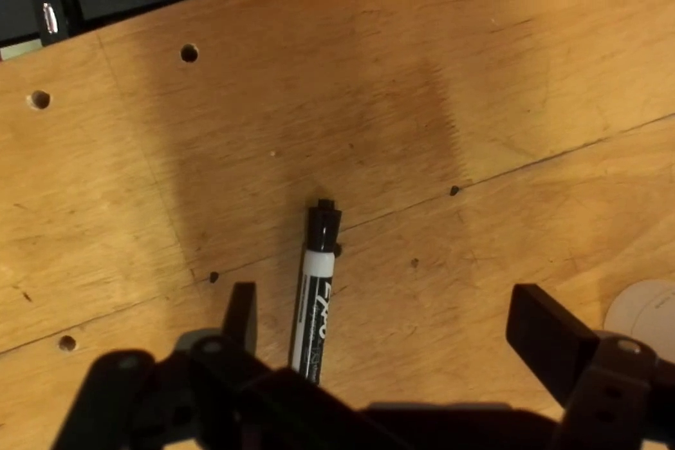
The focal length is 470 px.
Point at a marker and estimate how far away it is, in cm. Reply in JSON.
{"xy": [317, 295], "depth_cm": 25.7}
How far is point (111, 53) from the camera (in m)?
0.245
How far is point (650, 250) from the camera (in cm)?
29.2
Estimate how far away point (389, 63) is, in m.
0.259
